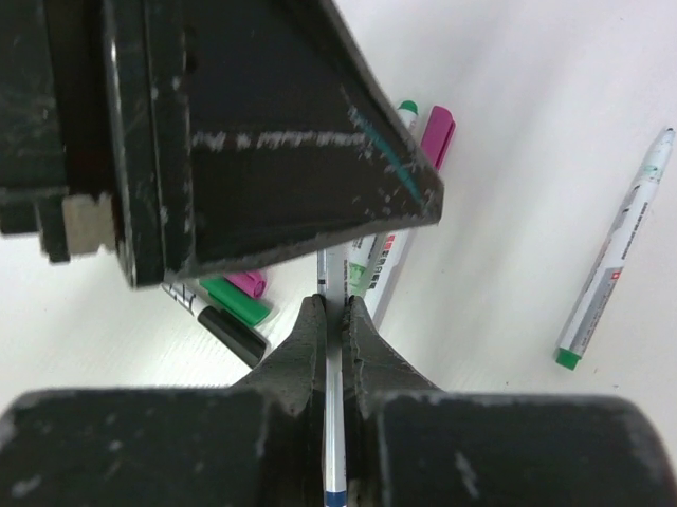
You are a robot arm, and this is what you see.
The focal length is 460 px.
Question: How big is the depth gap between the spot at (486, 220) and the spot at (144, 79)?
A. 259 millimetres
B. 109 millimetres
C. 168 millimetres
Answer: C.

